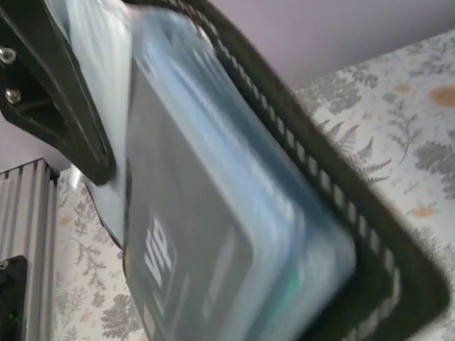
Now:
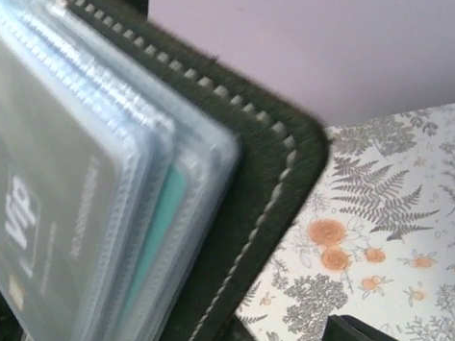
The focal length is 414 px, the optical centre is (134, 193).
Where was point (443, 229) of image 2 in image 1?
[398, 177]
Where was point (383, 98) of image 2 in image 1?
[324, 56]
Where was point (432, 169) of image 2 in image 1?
[379, 120]
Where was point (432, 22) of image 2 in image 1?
out of view
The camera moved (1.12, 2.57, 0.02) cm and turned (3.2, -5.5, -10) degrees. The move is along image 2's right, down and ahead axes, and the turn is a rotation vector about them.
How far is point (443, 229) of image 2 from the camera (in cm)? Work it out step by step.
In image 1: (398, 177)
Lens distortion: too large to triangulate
Depth ≈ 43.8 cm
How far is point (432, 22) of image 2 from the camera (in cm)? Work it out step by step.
In image 1: out of view, so can't triangulate
Depth ≈ 54.2 cm
